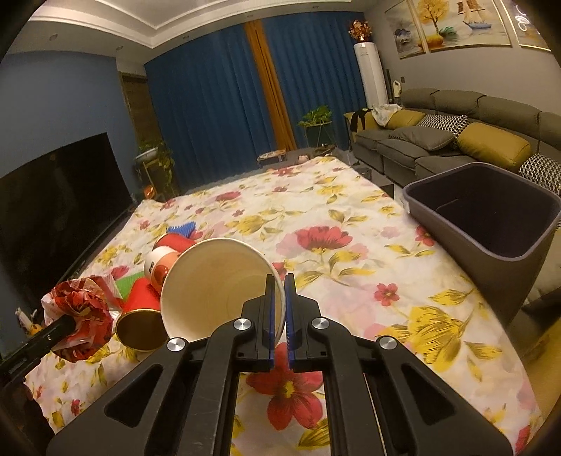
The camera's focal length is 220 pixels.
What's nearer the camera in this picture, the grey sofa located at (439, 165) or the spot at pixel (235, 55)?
The grey sofa located at (439, 165)
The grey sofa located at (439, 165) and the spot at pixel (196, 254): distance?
149.3cm
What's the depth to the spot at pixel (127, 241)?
51.0cm
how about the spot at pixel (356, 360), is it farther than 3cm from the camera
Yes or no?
Yes
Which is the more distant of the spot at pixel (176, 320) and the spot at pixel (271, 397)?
The spot at pixel (271, 397)
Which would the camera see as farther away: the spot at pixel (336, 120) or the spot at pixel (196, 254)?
The spot at pixel (336, 120)
